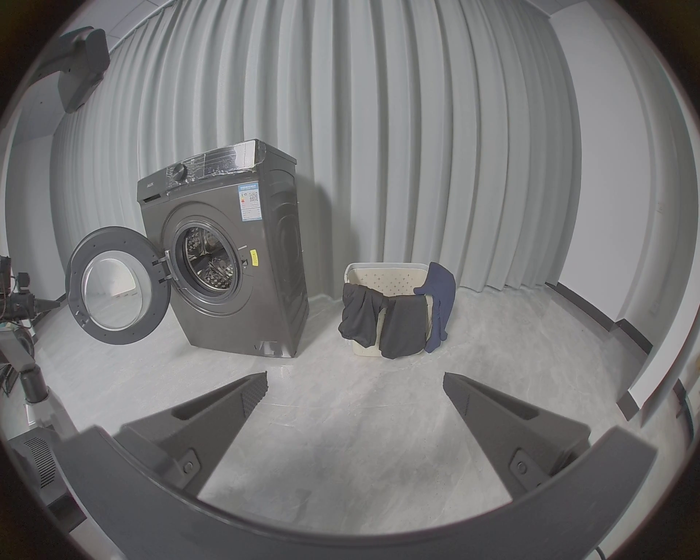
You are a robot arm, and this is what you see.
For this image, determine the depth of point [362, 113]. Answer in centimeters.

Point [362, 113] sits about 81.6 centimeters away.

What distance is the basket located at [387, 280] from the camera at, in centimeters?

That's 90.3 centimeters.

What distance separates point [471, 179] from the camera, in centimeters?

It's roughly 92.7 centimeters from the lens.

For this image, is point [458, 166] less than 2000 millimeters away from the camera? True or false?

True

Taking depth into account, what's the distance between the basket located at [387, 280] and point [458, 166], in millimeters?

Best guess: 829 millimeters.

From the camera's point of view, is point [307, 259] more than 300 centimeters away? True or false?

False

